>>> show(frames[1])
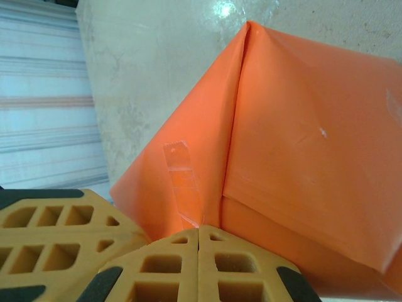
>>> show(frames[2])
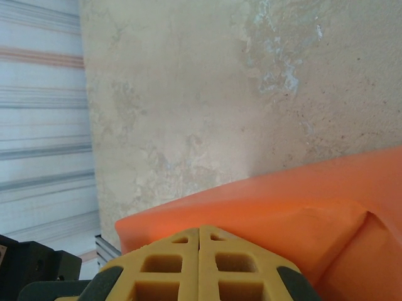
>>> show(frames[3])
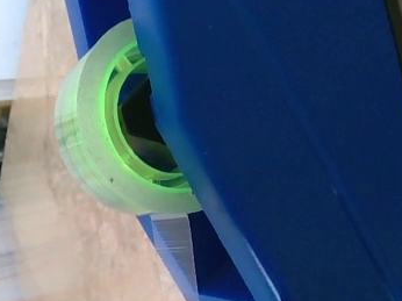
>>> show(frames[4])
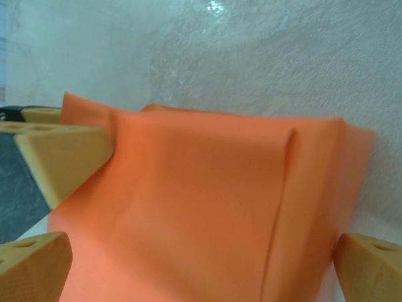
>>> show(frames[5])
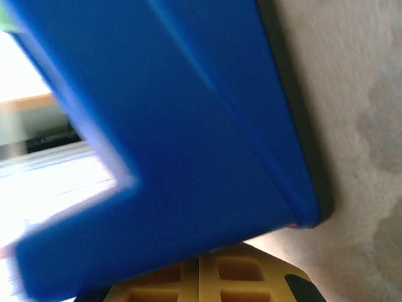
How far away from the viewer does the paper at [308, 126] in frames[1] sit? The camera is separated from the paper at [308, 126] in frames[1] by 59 mm.
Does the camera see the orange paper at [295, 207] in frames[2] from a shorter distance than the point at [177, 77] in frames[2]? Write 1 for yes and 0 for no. 1
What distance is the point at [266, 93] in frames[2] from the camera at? The photo places the point at [266, 93] in frames[2] at a depth of 239 mm.
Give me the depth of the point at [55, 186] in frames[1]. The point at [55, 186] in frames[1] has a depth from the camera of 621 mm.
